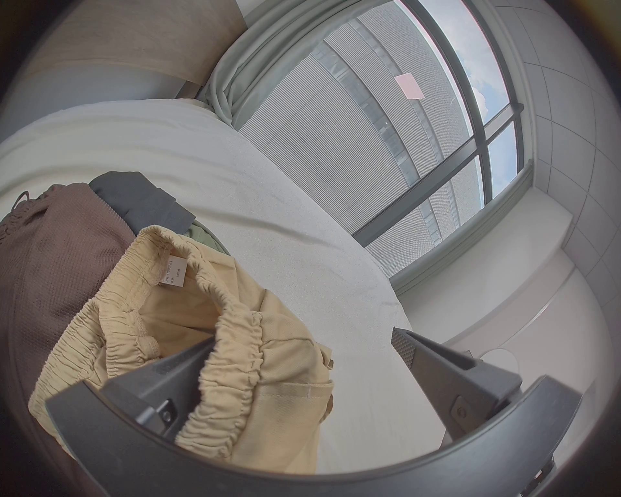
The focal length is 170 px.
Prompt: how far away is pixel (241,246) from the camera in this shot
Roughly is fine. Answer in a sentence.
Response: From the lens, pixel (241,246) is about 12 inches away.

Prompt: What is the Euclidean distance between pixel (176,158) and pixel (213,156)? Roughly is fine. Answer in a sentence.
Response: Pixel (213,156) lies at a distance from pixel (176,158) of about 6 inches.

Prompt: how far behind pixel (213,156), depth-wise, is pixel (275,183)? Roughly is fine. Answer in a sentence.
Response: Along the optical axis, pixel (275,183) is offset behind pixel (213,156) by 11 inches.

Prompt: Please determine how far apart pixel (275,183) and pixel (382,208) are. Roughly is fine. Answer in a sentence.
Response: The 3D distance between pixel (275,183) and pixel (382,208) comes to 43 inches.

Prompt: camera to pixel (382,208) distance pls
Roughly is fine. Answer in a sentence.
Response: Seen from the camera, pixel (382,208) lies at a depth of 56 inches.

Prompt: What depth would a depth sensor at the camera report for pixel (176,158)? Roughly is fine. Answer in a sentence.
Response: Pixel (176,158) is at a depth of 11 inches.

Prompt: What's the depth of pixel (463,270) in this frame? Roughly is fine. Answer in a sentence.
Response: Measured from the camera, pixel (463,270) is 62 inches away.

